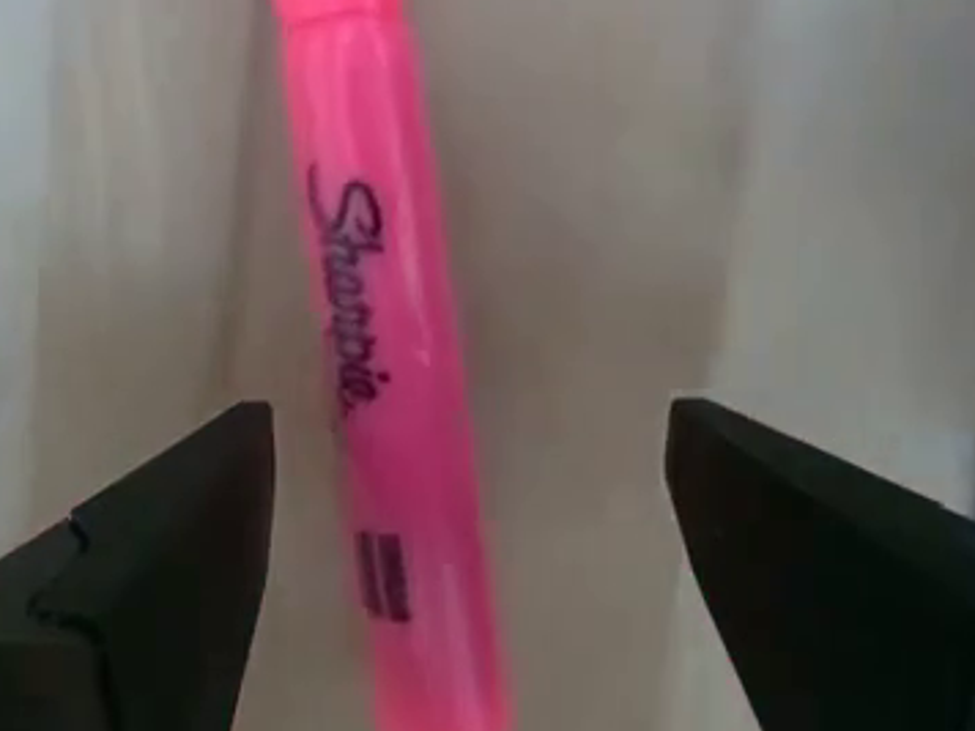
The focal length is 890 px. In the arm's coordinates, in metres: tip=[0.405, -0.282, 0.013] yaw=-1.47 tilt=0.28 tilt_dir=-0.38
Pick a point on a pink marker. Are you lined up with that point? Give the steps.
Pink marker: at (373, 324)
Going straight down, the gripper lands at: (464, 431)
Error right in the image ≈ -0.011 m
Error up in the image ≈ 0.014 m
Image right, in the arm's axes = (cos(yaw), sin(yaw)) = (cos(-1.47), sin(-1.47)) = (0.101, -0.995)
Image up, in the arm's axes = (-sin(yaw), cos(yaw)) = (0.995, 0.101)
Move = error right * image right + error up * image up = -0.011 * (0.101, -0.995) + 0.014 * (0.995, 0.101) = (0.013, 0.012) m
Target = tip + move = (0.405, -0.282) + (0.013, 0.012) = (0.418, -0.270) m
Length of the move = sqrt(0.013^2 + 0.012^2) = 0.018 m
Lined up (within 0.02 m)? 0.018 < 0.02, so yes
